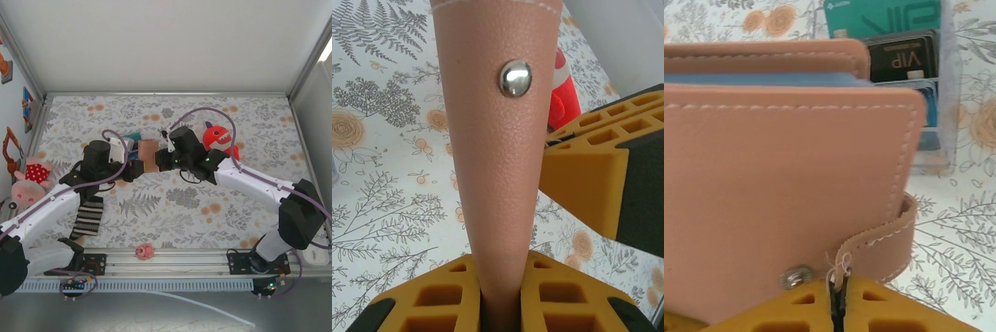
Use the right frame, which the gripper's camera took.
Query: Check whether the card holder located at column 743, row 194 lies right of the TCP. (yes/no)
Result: No.
